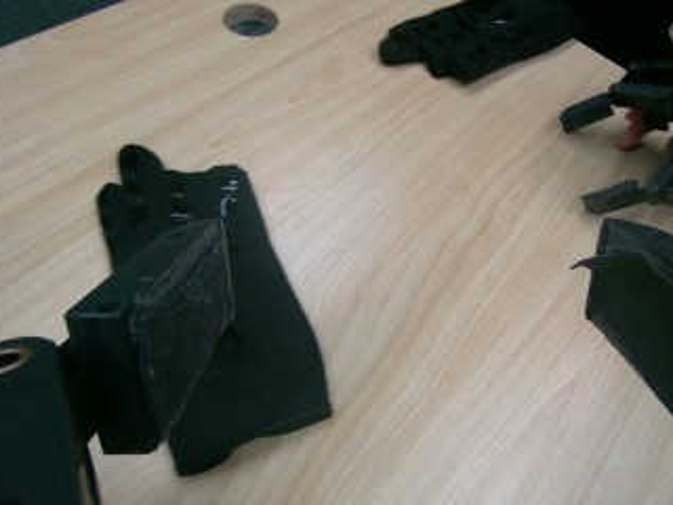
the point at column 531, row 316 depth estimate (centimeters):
30
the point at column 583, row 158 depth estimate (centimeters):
38
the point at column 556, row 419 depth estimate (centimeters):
26
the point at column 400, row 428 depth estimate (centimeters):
26
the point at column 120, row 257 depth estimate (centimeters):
29
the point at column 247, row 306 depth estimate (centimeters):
27
